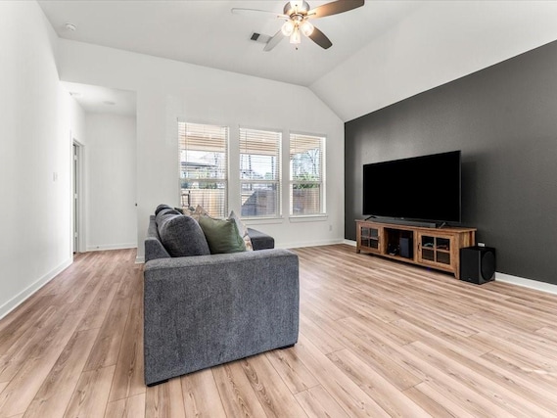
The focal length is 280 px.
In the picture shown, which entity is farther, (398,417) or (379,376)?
(379,376)

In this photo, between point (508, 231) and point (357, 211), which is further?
point (357, 211)

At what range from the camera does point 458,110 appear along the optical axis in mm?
3898

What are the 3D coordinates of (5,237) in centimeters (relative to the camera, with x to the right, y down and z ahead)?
(-244, 25, 242)

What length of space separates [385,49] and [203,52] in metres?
2.73

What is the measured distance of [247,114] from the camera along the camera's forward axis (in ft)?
16.8

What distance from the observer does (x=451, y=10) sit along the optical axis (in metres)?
3.11

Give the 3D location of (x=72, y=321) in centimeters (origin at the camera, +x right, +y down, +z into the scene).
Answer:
(-174, 95, 230)

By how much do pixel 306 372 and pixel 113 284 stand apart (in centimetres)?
273

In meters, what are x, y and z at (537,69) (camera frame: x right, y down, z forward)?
(2.86, -1.55, 3.10)

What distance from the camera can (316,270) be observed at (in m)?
3.88

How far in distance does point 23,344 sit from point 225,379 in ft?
5.09

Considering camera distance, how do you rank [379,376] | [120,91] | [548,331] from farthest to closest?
[120,91] → [548,331] → [379,376]

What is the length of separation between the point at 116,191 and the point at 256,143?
299 centimetres

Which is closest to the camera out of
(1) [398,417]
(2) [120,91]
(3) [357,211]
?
(1) [398,417]

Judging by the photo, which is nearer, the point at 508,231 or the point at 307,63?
the point at 508,231

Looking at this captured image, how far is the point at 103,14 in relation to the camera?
3330 millimetres

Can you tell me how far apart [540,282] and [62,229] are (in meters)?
6.04

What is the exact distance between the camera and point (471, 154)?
12.3 ft

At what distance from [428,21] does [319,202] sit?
11.3 feet

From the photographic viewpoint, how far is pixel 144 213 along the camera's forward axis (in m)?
4.37

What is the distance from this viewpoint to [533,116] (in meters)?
3.14

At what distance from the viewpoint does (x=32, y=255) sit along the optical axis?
2952 millimetres
